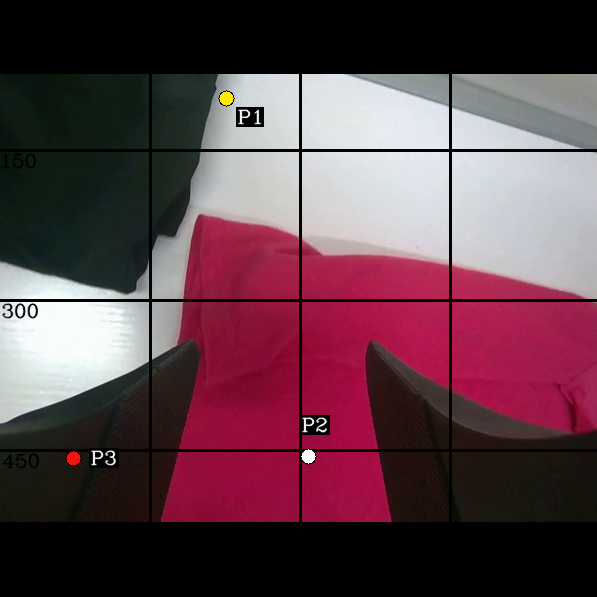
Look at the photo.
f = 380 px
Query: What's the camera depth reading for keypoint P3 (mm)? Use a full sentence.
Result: The distance between the camera and keypoint P3 comes out to 65 mm.
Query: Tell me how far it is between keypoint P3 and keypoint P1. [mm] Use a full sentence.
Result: The Euclidean distance from keypoint P3 to keypoint P1 measures 290 mm.
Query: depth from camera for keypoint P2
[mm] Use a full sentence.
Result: Measured from the camera, keypoint P2 is 308 mm away.
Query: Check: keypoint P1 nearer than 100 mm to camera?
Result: no
